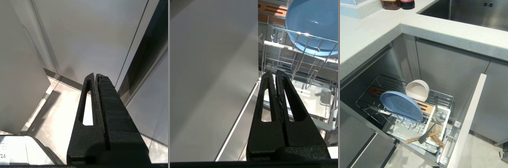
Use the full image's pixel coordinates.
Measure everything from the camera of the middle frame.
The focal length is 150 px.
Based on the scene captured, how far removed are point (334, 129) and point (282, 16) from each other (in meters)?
0.507

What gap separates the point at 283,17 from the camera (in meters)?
0.438

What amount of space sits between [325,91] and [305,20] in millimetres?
419

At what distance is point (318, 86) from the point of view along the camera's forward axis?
728 mm

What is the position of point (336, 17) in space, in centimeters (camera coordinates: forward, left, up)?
(39.1, -21.6, 17.5)

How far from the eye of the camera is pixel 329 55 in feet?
1.392

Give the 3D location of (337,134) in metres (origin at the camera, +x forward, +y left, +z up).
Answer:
(0.626, -0.354, -0.216)

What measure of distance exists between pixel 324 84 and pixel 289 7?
1.534 ft

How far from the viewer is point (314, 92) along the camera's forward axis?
2.355 feet

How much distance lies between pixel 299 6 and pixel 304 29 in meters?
0.064

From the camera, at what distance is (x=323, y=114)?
67.5cm

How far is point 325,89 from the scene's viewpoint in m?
0.719

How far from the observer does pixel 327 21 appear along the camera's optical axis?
404 mm

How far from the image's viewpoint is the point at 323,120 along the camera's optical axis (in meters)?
0.675
